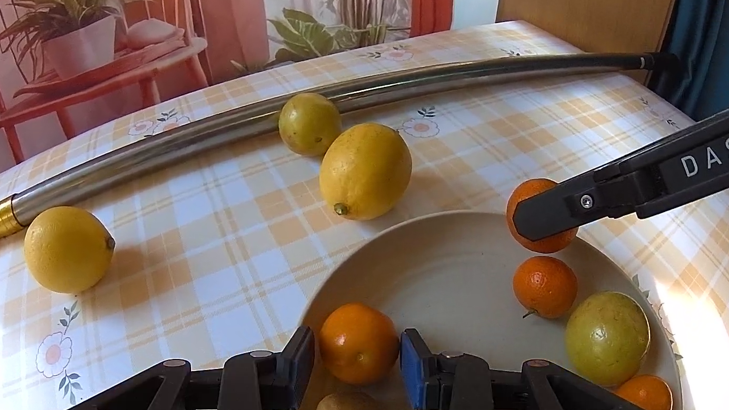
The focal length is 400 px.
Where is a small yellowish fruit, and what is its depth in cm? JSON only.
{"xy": [310, 123], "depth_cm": 27.0}
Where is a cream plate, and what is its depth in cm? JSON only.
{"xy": [445, 256], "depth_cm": 21.9}
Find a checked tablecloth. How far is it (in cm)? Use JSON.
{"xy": [493, 140], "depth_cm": 31.3}
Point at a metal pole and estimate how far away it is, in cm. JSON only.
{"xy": [414, 85], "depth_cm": 33.7}
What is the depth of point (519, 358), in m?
0.185
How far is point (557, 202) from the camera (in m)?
0.142
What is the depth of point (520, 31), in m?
0.528
